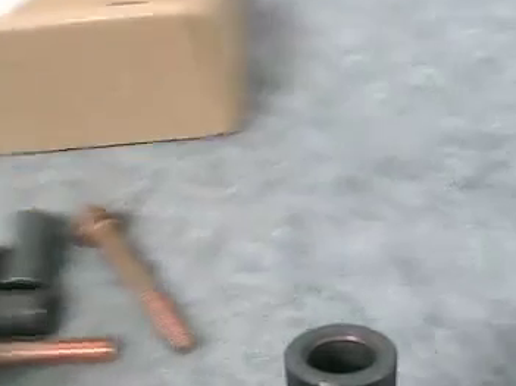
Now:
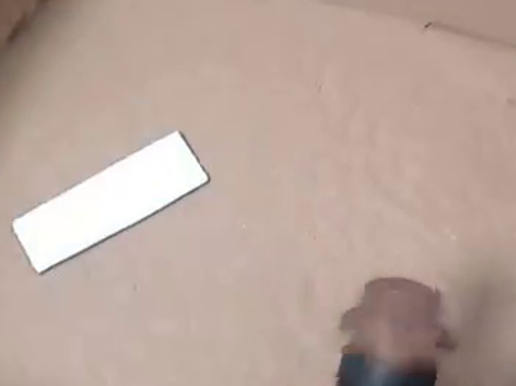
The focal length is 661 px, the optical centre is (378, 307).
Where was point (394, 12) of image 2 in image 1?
out of view
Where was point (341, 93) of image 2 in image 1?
out of view
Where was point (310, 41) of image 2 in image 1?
out of view
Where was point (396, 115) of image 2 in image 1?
out of view
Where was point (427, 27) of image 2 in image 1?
out of view
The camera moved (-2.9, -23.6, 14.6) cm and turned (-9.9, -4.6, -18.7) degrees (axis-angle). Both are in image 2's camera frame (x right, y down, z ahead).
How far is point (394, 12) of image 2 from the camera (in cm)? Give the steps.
Match in image 1: out of view, so can't triangulate
Estimated depth ≈ 20.1 cm
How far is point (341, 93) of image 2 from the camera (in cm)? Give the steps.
Match in image 1: out of view, so can't triangulate
Estimated depth ≈ 19.4 cm
